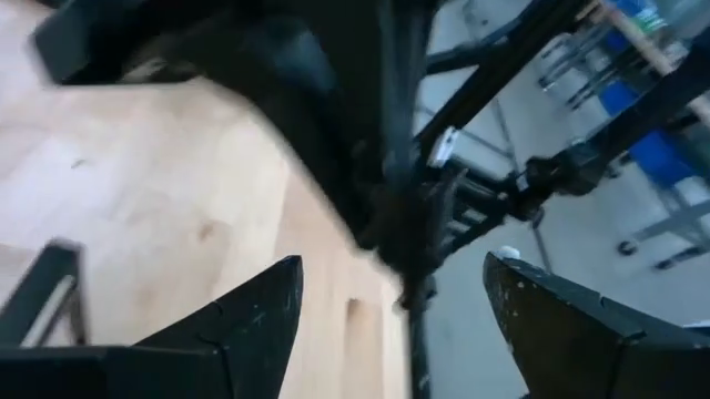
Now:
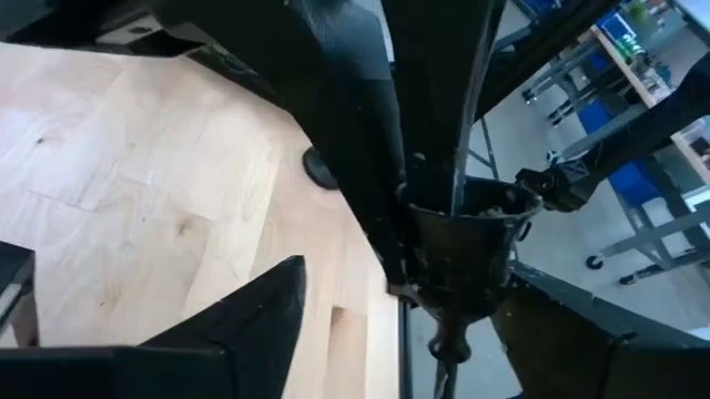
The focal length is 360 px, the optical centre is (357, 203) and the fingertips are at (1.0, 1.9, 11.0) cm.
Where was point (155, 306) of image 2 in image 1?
[185, 303]
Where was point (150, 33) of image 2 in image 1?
[158, 68]
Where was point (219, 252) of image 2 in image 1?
[239, 253]
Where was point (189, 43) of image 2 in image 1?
[189, 74]
